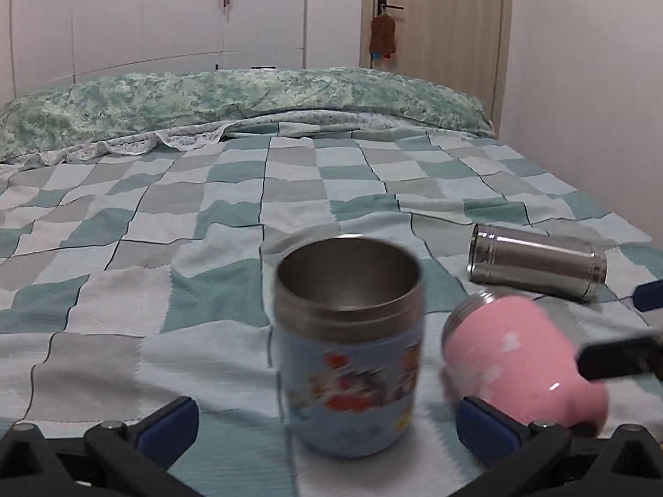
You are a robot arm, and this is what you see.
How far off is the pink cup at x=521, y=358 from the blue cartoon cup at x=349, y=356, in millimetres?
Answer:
104 mm
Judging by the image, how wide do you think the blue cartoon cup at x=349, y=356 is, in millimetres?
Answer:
73 mm
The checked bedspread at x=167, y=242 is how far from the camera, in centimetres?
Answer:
47.6 cm
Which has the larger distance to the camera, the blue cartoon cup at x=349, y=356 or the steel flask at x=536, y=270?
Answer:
the steel flask
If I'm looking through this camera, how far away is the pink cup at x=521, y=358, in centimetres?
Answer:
21.2 cm
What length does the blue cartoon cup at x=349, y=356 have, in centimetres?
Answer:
13.3 cm
